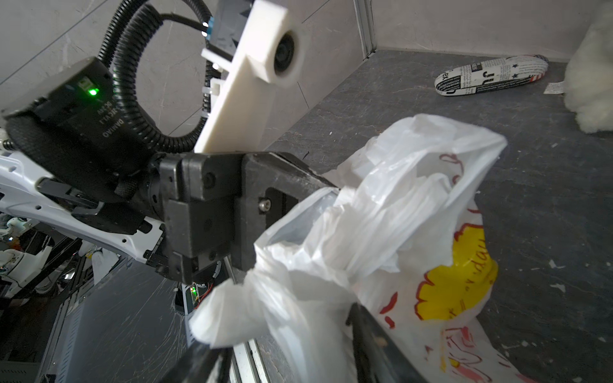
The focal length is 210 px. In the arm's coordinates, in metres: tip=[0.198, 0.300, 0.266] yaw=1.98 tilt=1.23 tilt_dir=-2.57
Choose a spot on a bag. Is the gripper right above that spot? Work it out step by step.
Bag: at (422, 165)
Spot straight below the gripper: (296, 314)
Error right in the image ≈ 0.065 m
Error up in the image ≈ 0.039 m
Image right, in the arm's axes = (cos(yaw), sin(yaw)) = (cos(1.98), sin(1.98)) = (-0.398, 0.917)
Image up, in the arm's axes = (-sin(yaw), cos(yaw)) = (-0.917, -0.398)
Move = error right × image right + error up × image up = 0.065 × (-0.398, 0.917) + 0.039 × (-0.917, -0.398) = (-0.062, 0.044) m
New position = tip + move = (0.198, 0.300) + (-0.062, 0.044) = (0.136, 0.344) m
Distance to move = √((-0.062)² + 0.044²) = 0.076 m
Lined up (within 0.02 m)? 0.076 ≥ 0.02, so no
